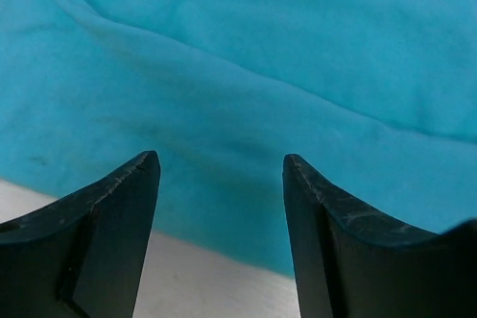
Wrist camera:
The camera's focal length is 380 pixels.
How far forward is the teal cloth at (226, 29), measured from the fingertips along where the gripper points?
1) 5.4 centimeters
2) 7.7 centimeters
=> 2
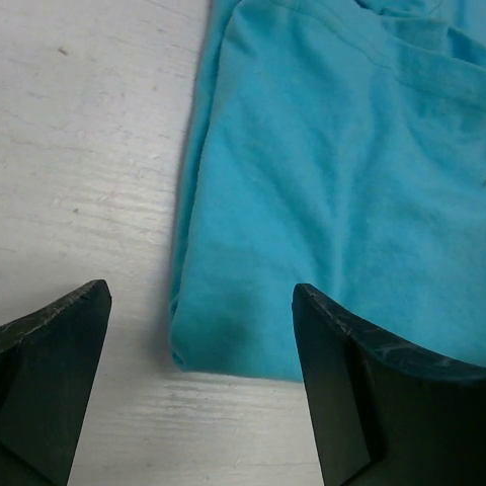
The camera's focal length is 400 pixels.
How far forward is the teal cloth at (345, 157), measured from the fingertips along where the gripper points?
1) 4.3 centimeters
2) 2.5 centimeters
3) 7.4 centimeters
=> 3
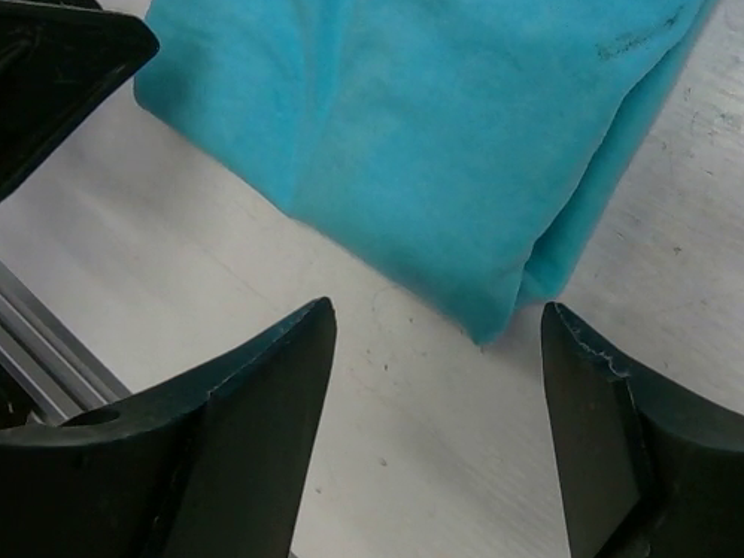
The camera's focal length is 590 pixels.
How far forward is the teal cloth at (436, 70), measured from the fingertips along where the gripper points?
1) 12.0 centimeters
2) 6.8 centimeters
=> 2
